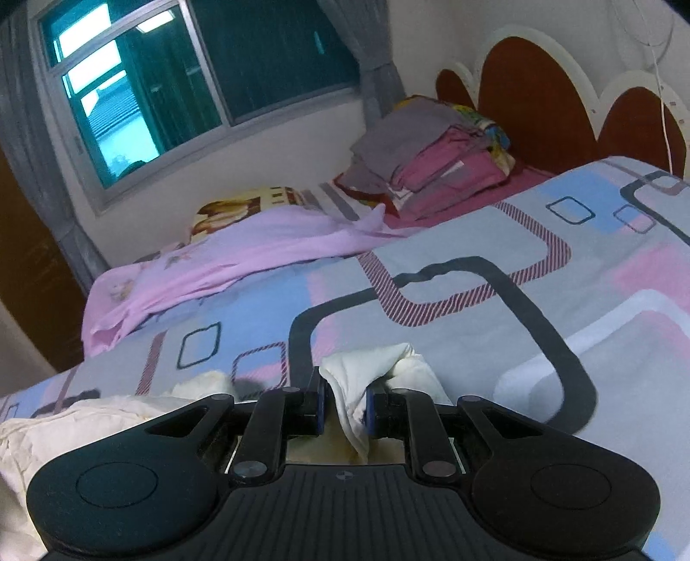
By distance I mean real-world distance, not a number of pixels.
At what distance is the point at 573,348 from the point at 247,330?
358 millimetres

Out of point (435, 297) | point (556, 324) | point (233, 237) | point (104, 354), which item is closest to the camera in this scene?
point (556, 324)

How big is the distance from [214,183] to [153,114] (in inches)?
21.08

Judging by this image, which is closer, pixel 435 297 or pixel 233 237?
pixel 435 297

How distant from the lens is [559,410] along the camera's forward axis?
19.9cm

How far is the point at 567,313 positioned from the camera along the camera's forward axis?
0.262 m

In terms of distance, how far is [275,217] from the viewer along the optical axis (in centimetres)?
71.1

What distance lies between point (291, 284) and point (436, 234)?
211mm

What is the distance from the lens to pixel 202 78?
1.211 meters

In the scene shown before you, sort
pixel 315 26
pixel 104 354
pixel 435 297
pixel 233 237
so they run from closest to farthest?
pixel 435 297
pixel 104 354
pixel 233 237
pixel 315 26

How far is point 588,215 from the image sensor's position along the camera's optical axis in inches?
14.20

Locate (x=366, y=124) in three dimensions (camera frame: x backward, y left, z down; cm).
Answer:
(-149.6, -11.1, -89.8)

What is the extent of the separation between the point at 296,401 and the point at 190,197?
1661 millimetres

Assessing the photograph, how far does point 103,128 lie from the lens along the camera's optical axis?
116.0 centimetres

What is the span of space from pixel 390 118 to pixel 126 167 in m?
1.380

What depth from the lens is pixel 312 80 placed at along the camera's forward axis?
136.9cm

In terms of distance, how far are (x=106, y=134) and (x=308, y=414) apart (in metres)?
1.897

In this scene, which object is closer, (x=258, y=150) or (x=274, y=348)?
(x=274, y=348)

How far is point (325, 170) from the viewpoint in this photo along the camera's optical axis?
158.4cm

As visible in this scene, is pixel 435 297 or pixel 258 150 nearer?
pixel 435 297

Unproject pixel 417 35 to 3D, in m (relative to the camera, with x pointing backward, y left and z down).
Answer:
(-1.257, -0.384, -1.403)

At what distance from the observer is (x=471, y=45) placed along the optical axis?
1.061m

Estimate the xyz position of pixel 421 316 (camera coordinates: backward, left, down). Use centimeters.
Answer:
(-32.1, -7.7, 1.9)
